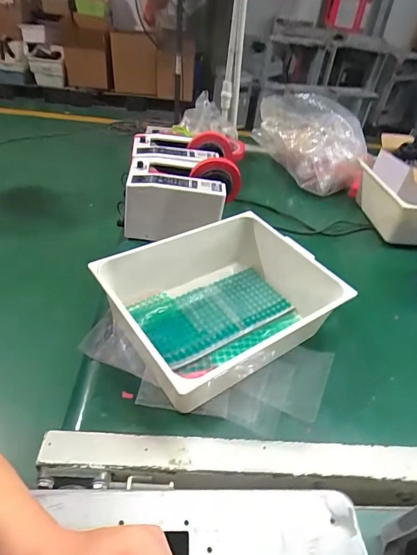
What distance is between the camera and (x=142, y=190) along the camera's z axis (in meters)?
0.777

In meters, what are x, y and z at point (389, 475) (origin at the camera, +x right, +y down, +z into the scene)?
(0.250, 0.274, 0.516)

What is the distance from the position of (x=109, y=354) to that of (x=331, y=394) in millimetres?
373

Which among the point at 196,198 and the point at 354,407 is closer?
the point at 354,407

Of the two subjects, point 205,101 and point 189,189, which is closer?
point 189,189

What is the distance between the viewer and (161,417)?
0.550 m

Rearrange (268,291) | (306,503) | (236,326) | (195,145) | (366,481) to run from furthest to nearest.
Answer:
(195,145), (268,291), (236,326), (366,481), (306,503)

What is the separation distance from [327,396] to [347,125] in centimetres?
78.1

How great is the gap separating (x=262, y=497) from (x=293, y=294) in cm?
52.3

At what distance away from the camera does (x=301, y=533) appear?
35.1 centimetres

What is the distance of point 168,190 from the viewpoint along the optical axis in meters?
0.777

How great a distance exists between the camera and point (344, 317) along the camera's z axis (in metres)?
0.770

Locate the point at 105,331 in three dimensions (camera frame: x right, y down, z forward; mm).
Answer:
(-183, 95, 659)

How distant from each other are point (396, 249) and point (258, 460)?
70.6 centimetres

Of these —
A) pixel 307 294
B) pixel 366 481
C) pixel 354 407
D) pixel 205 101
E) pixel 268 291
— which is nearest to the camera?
pixel 366 481

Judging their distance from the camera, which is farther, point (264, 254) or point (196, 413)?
point (264, 254)

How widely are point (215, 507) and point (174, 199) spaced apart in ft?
1.950

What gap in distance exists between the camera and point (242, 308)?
0.719m

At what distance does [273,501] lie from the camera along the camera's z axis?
368 mm

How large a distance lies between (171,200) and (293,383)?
448 millimetres

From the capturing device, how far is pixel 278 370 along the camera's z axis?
24.93 inches

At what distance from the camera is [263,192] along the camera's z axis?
114.4cm

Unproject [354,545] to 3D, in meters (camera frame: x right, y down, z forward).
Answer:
(0.136, 0.250, 0.346)
